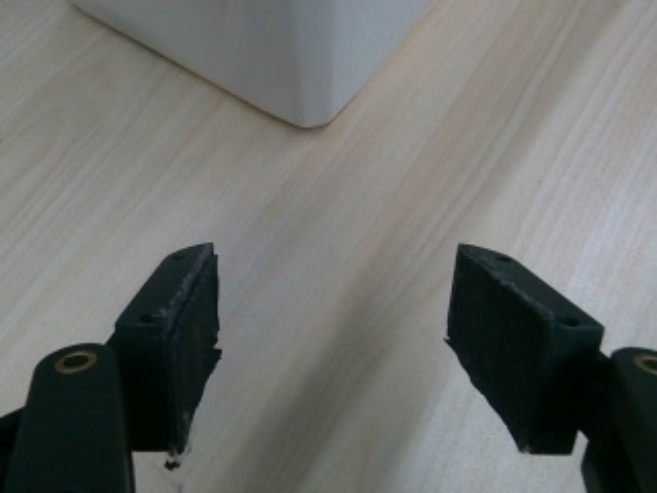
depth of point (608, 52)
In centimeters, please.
20.1 centimeters
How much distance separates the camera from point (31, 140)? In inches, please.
7.2 inches
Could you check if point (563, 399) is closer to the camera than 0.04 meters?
no
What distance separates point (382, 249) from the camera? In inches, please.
6.6 inches
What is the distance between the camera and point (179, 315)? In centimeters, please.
7.4 centimeters
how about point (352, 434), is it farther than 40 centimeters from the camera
no
